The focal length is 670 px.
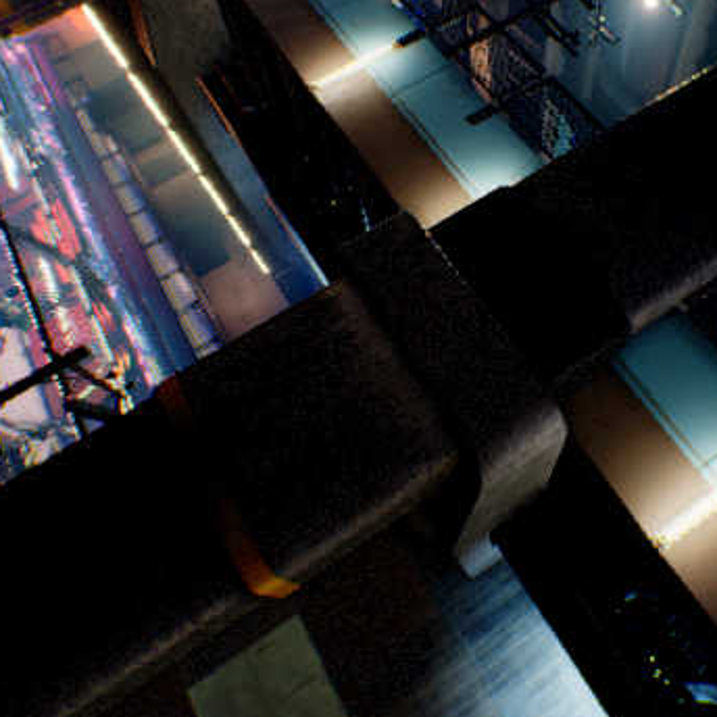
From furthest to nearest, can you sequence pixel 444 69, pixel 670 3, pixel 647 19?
pixel 647 19, pixel 670 3, pixel 444 69

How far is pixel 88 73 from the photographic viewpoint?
54.3 meters

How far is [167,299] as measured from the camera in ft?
122

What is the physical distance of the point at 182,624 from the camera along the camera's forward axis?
9.06 meters

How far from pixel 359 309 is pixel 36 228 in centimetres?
3622

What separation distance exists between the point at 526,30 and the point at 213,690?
1289 inches

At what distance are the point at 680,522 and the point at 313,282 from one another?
2335 cm

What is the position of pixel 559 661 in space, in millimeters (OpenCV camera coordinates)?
(4874, 7133, 16178)

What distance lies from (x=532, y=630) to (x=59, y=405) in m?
27.0

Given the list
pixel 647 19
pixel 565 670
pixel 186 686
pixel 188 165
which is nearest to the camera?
pixel 565 670

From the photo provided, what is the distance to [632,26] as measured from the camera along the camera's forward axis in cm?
2482

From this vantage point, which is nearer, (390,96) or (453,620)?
(390,96)

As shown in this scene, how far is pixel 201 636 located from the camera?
9847 millimetres

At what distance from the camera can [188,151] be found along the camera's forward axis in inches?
866

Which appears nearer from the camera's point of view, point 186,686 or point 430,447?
point 430,447

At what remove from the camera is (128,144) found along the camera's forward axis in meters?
70.4

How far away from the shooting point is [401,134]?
11933 mm

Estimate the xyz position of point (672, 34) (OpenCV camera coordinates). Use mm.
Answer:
(12078, -12544, 22944)

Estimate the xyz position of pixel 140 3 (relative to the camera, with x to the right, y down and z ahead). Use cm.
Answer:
(-504, -844, 1600)

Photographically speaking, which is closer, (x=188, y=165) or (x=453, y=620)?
(x=453, y=620)

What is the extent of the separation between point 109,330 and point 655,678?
31.9 m

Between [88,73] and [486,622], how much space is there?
53.0 metres

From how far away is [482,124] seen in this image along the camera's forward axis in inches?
457
